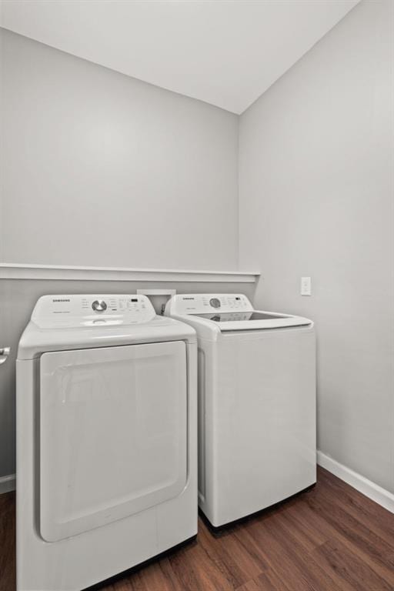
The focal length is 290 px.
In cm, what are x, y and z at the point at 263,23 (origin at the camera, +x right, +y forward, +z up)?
(35, 154, 143)

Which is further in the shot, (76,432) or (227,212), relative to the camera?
(227,212)

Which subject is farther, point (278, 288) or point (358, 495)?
point (278, 288)

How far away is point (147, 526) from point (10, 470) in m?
0.92

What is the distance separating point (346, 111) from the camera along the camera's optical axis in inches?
59.8

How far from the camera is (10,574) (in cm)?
104

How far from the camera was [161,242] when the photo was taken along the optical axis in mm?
2002

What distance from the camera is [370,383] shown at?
1434mm

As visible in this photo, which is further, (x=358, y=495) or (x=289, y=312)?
(x=289, y=312)

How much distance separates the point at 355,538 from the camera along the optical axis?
119 centimetres

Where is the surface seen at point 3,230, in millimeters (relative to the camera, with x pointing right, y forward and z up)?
(-1023, 1550, 344)

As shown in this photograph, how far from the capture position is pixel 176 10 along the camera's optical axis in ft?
4.82

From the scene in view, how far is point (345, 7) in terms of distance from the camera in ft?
4.79

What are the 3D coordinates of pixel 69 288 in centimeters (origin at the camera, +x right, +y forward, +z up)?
(-72, 165, 4)

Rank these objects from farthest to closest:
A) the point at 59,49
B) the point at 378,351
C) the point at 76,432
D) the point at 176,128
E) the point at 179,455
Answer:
the point at 176,128 > the point at 59,49 > the point at 378,351 > the point at 179,455 > the point at 76,432

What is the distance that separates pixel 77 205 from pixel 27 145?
38 cm

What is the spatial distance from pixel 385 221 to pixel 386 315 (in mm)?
434

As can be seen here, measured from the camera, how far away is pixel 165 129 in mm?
2020

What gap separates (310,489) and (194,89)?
2.53 metres

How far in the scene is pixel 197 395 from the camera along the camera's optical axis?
4.06 ft

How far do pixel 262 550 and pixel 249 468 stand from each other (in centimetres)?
28

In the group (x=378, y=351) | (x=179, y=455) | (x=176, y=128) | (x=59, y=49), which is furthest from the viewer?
(x=176, y=128)

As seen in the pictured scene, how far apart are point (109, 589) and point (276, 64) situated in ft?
8.83
